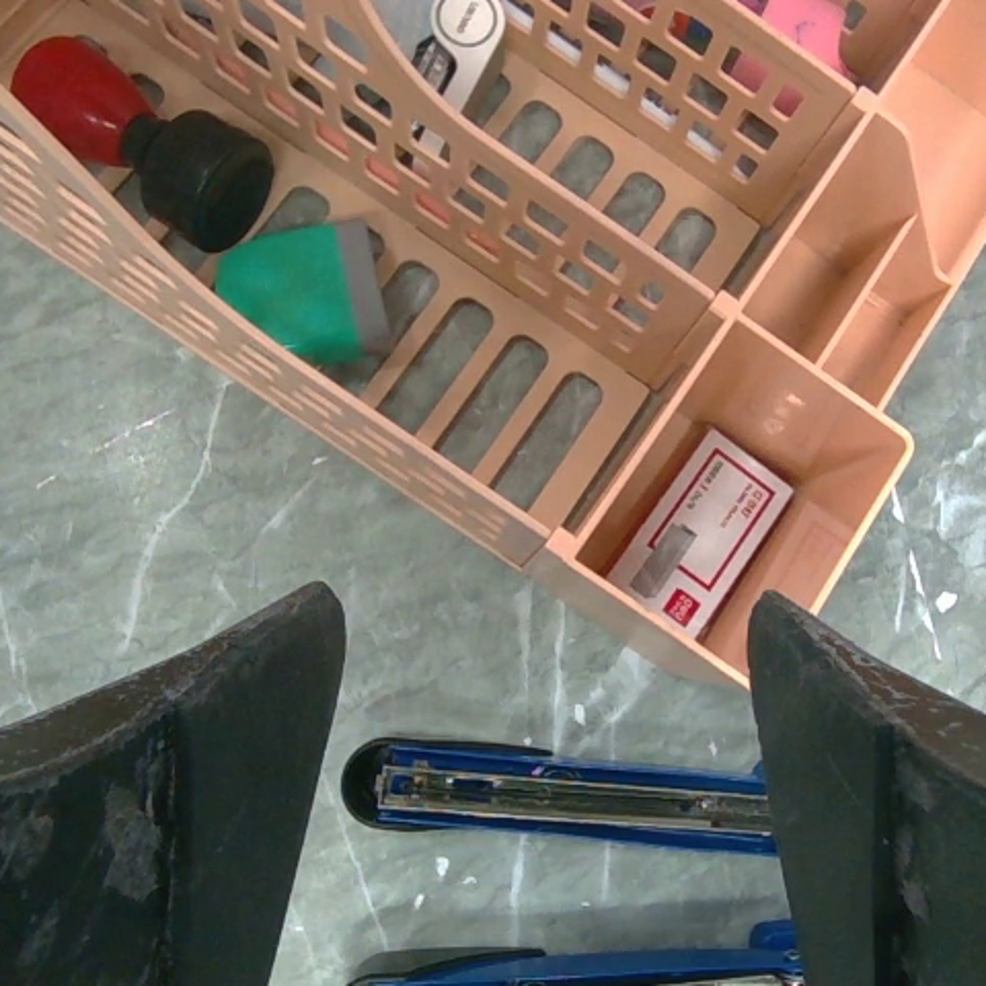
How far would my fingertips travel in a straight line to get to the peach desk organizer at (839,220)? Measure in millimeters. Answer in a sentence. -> The peach desk organizer is located 219 millimeters from the end effector's fingertips.
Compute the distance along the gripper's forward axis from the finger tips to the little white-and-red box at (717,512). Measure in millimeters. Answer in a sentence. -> Only counting the approach direction, the little white-and-red box at (717,512) is forward of the fingertip plane by 110 millimeters.
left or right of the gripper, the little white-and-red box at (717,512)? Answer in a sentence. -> To grasp the little white-and-red box at (717,512), the jaws have to slide right.
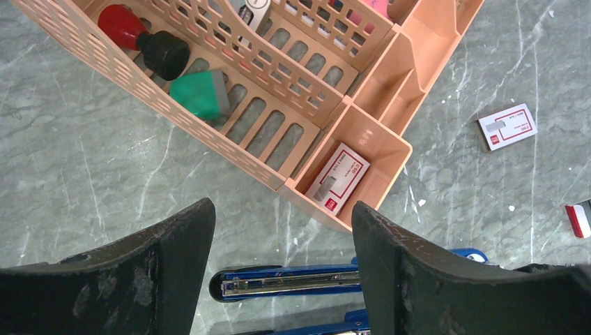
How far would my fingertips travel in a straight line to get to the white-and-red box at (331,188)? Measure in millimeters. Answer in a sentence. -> The white-and-red box at (331,188) is located 155 millimeters from the end effector's fingertips.
